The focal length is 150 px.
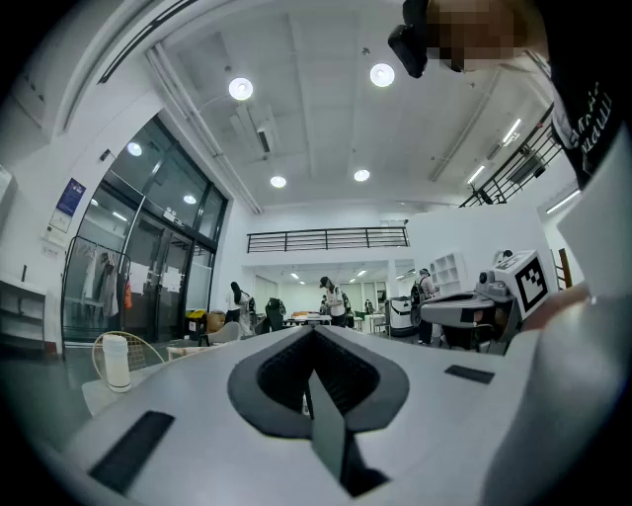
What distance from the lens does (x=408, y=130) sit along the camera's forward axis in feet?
10.75

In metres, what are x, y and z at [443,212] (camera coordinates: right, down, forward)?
(3.453, -1.072, 3.094)

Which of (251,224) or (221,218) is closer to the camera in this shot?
(221,218)

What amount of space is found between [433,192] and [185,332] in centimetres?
957.4

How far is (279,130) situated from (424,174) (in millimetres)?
5628

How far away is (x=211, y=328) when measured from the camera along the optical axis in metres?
3.07

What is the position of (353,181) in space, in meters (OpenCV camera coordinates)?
(1.635, -2.897, 5.506)

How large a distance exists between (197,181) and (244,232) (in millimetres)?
2396

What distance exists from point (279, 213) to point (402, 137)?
200.16 inches

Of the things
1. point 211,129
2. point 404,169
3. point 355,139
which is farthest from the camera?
point 404,169

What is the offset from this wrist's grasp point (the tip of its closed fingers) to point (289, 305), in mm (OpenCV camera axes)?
(-1129, 2581, 7160)

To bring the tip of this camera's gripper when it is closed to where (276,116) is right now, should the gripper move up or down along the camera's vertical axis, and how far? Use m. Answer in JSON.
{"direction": "up", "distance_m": 3.727}

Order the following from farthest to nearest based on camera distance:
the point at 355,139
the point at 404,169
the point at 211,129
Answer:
1. the point at 404,169
2. the point at 355,139
3. the point at 211,129

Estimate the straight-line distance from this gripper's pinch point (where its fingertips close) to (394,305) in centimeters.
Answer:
410.9

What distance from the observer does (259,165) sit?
4590 mm

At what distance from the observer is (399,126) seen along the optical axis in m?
3.22

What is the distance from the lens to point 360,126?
3410 mm

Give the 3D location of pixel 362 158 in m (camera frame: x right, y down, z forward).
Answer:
(1.744, -3.271, 4.473)

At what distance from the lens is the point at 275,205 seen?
18.496ft

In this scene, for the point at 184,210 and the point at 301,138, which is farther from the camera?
the point at 301,138

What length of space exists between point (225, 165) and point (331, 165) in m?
3.43

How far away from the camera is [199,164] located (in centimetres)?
311.5

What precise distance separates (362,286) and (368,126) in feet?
24.93

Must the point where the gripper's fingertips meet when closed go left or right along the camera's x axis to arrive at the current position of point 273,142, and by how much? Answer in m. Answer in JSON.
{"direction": "left", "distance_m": 1.036}

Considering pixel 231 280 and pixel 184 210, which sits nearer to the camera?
pixel 184 210

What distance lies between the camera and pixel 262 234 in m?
5.43

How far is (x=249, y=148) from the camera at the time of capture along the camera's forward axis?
3595 millimetres
